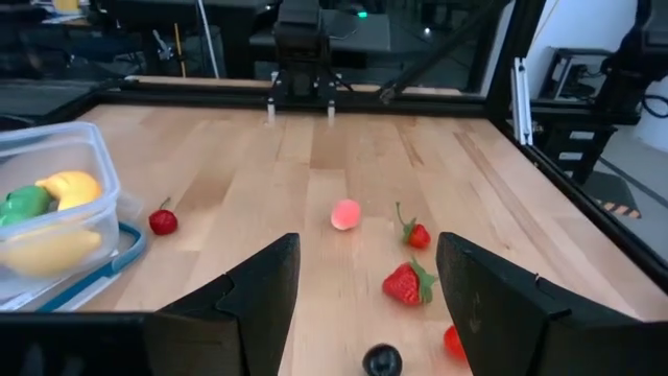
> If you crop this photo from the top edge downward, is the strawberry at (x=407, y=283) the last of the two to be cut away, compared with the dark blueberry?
no
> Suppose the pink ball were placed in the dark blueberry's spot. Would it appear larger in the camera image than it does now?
yes
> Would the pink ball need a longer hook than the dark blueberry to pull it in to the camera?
yes
